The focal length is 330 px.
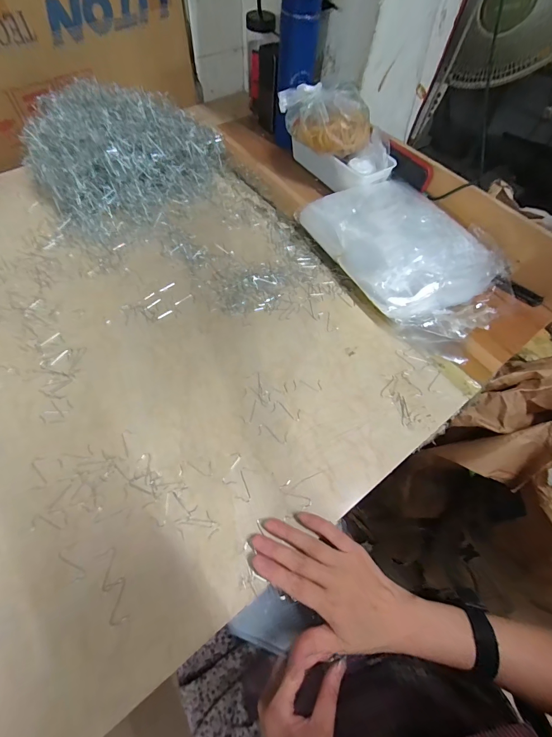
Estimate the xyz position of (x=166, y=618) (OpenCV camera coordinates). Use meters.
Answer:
(-0.099, 0.226, 0.300)

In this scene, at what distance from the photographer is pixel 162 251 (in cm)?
51.2

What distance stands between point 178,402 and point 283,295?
21.5 cm

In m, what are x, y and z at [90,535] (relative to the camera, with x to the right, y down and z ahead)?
(-0.182, 0.164, 0.326)

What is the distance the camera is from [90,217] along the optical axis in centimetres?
51.6

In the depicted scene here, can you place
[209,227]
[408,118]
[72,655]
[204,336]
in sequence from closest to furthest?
[72,655], [204,336], [209,227], [408,118]

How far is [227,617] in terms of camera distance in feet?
0.987

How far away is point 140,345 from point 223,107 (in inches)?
25.26

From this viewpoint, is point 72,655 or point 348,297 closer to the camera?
point 72,655

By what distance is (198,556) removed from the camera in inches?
12.72

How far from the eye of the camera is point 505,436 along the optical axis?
482 mm

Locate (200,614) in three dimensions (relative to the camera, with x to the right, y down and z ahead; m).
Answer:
(-0.069, 0.224, 0.302)

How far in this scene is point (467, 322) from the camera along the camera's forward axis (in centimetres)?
47.4

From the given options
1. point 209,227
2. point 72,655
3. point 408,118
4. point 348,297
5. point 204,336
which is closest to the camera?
point 72,655

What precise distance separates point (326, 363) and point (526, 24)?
92.5 centimetres

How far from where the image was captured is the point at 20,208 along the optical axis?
547 mm

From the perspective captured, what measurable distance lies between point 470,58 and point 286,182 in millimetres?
681

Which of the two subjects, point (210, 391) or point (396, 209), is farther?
point (396, 209)

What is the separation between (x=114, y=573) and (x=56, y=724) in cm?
10.3

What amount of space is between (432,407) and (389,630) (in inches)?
9.49

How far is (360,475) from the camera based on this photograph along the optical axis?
371 millimetres

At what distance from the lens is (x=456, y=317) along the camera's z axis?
0.474 meters

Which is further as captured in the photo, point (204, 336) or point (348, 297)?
point (348, 297)
